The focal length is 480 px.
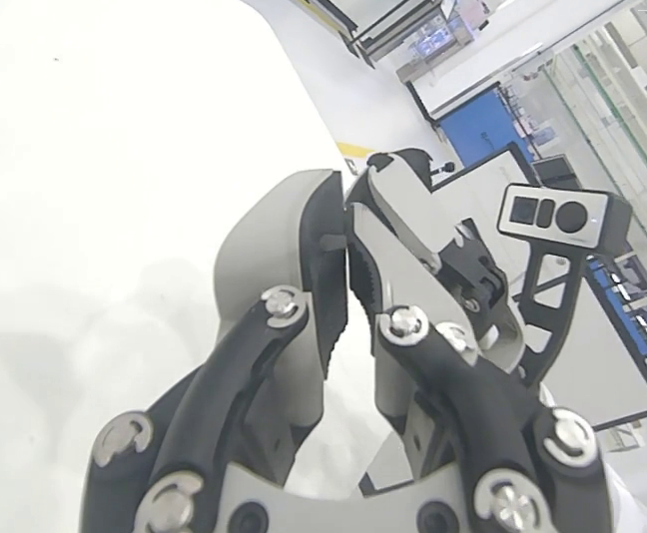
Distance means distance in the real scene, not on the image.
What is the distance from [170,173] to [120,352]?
0.15 metres

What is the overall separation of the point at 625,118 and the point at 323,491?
4.91m

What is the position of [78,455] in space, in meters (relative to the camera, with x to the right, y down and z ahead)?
(-0.110, 0.083, 0.220)

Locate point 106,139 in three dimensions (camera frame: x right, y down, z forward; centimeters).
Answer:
(-15.0, -8.8, 31.2)

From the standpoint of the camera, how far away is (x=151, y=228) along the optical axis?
31.4 centimetres

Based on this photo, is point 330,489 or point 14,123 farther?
point 330,489

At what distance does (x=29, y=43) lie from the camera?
0.940 feet

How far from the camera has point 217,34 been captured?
0.51 metres

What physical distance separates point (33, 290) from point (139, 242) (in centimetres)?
7.7

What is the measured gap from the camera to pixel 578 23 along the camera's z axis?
258.9cm

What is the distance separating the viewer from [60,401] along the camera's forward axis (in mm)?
223

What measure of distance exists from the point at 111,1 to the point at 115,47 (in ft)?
0.18

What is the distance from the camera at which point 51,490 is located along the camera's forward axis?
0.21m

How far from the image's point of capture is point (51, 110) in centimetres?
28.2

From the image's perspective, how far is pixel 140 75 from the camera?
0.37 metres

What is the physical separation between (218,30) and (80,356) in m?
0.43

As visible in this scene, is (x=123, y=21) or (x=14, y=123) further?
(x=123, y=21)

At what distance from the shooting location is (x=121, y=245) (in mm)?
289

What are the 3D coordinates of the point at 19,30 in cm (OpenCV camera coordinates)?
(-19.9, -15.3, 28.4)

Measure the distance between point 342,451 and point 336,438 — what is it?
1.2 cm
